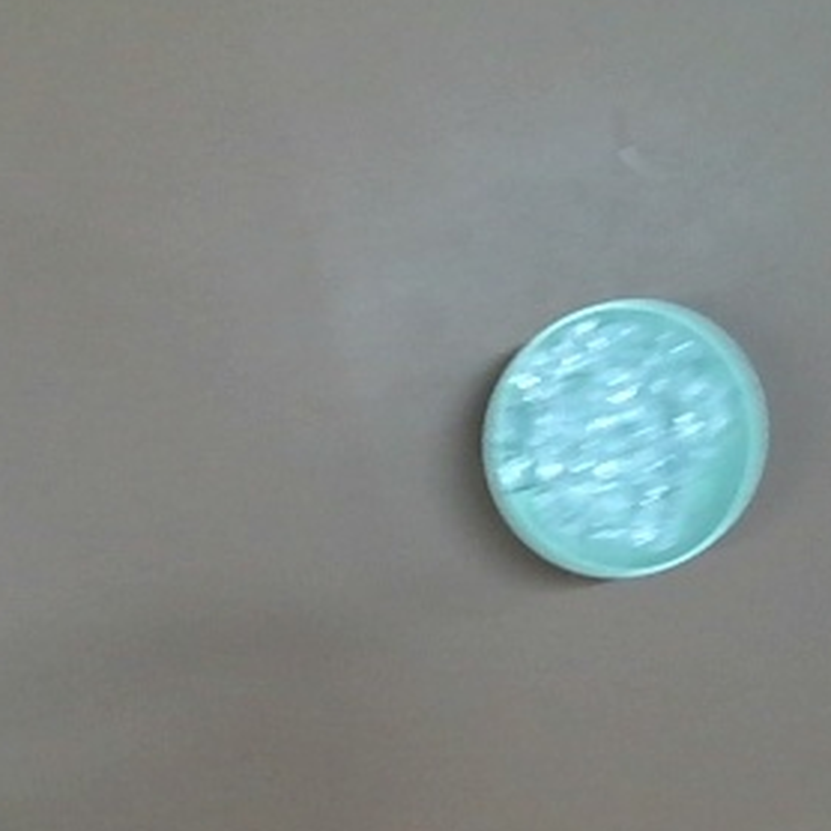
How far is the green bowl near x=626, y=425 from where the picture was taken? 0.586 m
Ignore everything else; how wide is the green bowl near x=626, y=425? 0.139 m
